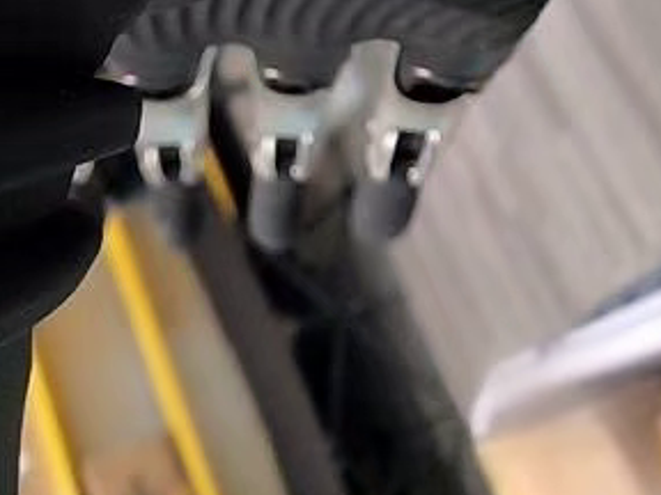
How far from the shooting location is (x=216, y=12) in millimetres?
89

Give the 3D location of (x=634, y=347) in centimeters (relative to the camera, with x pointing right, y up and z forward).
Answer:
(14.3, -5.0, 36.5)

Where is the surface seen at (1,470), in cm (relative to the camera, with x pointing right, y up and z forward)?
(-3.9, -2.7, 7.5)

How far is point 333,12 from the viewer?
87 mm

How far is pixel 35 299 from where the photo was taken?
0.195 ft

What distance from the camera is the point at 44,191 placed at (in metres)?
0.064

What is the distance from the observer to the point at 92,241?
0.258 ft

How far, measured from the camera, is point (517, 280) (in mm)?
1315

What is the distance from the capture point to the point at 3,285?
0.187 feet

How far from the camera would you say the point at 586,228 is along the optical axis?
112.5cm

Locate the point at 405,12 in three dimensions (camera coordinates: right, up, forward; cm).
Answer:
(0.8, 2.8, 9.2)

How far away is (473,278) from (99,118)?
1.410 metres

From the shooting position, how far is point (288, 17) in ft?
0.291
